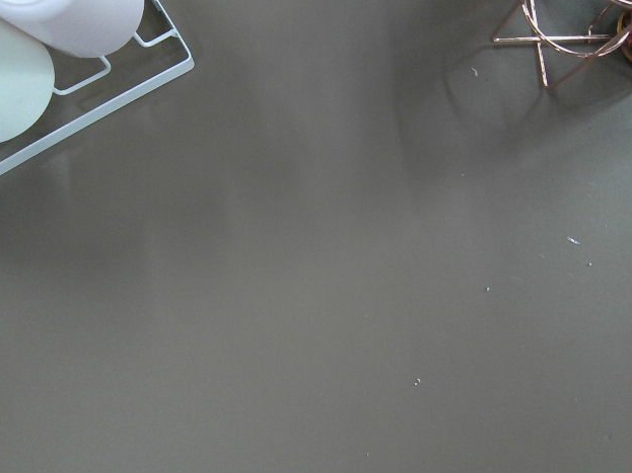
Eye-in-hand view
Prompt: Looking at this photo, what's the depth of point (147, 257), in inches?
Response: 13.9

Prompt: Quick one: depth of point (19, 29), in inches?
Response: 10.1

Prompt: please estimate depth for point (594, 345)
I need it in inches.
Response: 14.4

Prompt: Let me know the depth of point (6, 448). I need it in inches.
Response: 13.0

